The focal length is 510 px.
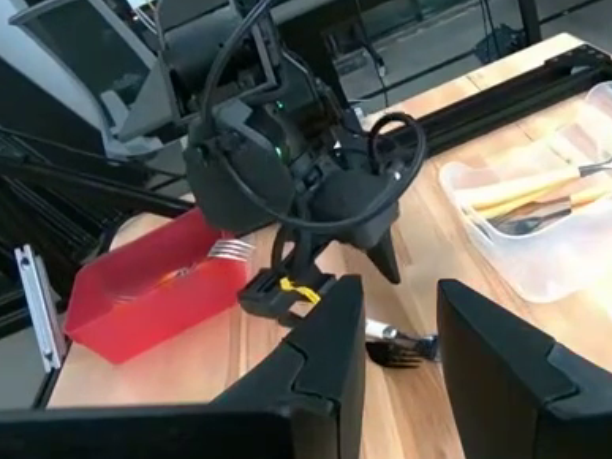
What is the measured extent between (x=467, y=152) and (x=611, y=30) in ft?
8.090

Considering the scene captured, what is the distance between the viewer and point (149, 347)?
0.575 meters

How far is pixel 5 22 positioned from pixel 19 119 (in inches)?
26.87

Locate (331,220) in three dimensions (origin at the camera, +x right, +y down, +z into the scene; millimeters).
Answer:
(19, -6, 364)

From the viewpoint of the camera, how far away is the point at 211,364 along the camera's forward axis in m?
0.515

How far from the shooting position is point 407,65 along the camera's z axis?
3.080 metres

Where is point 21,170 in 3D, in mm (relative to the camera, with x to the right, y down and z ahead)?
(-311, -66, 597)

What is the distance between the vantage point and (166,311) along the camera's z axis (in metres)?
0.553

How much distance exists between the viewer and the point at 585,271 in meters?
0.393

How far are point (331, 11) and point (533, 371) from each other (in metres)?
0.958

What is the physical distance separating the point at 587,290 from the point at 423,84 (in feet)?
8.512

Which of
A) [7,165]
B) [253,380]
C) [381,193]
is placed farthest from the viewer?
[7,165]

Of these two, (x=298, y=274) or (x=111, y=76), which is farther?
(x=111, y=76)

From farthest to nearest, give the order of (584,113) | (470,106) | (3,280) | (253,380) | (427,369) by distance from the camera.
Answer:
(3,280) > (470,106) > (584,113) > (427,369) > (253,380)

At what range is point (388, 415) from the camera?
1.259ft

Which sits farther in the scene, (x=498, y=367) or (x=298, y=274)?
(x=298, y=274)

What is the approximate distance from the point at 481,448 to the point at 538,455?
20 millimetres

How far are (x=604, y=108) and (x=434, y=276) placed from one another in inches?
9.72

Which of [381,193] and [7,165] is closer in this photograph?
[381,193]

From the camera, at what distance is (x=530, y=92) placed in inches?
24.14

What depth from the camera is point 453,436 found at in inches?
13.74

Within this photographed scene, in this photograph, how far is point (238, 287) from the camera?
1.835ft

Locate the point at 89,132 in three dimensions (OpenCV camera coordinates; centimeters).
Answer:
(-127.7, -58.4, 317.6)
